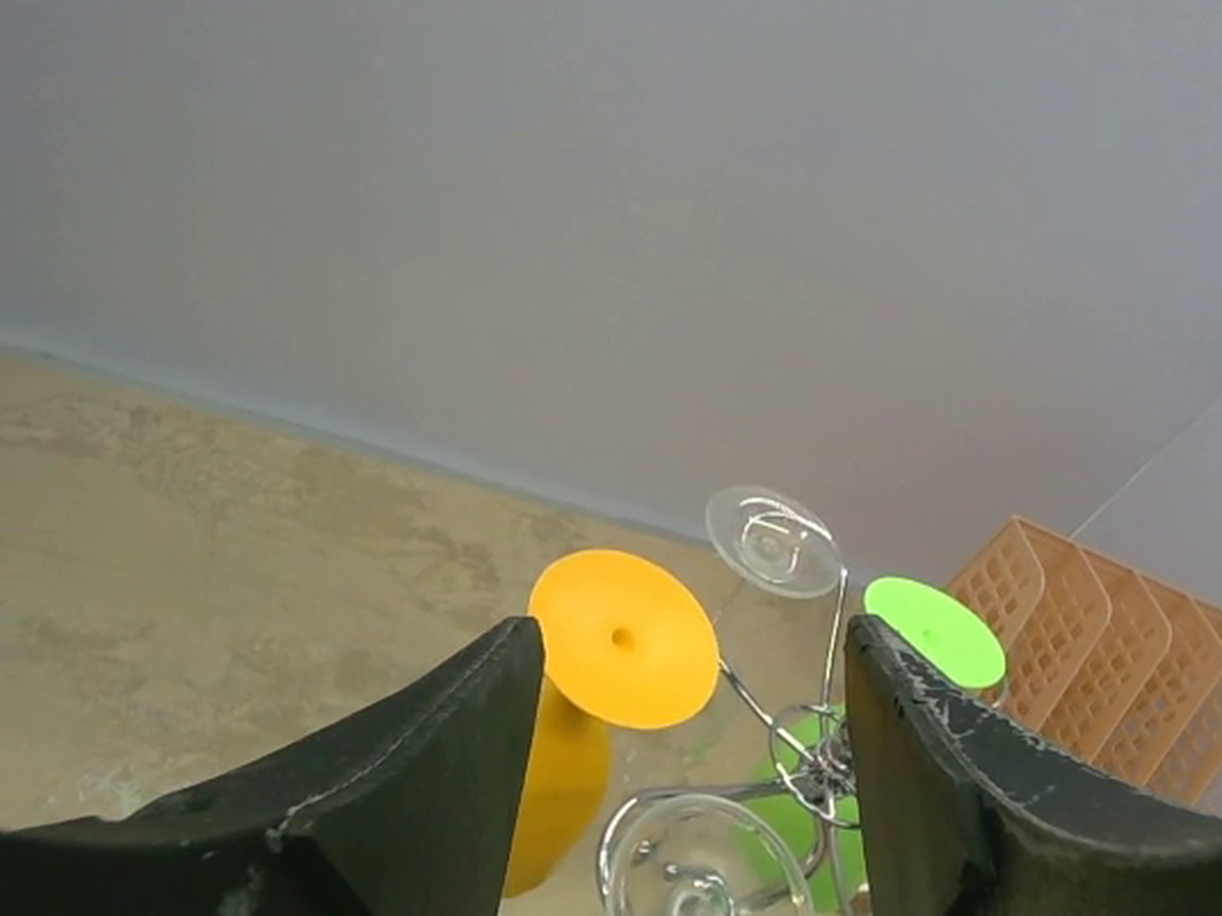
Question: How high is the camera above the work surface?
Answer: ~0.557 m

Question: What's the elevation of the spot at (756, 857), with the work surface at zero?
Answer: ~0.340 m

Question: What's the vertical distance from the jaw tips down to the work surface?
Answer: ~0.461 m

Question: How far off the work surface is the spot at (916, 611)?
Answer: ~0.340 m

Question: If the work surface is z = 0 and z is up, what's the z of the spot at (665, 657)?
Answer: ~0.335 m

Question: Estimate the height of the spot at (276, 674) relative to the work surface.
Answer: ~0.000 m

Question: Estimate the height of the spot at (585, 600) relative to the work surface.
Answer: ~0.336 m

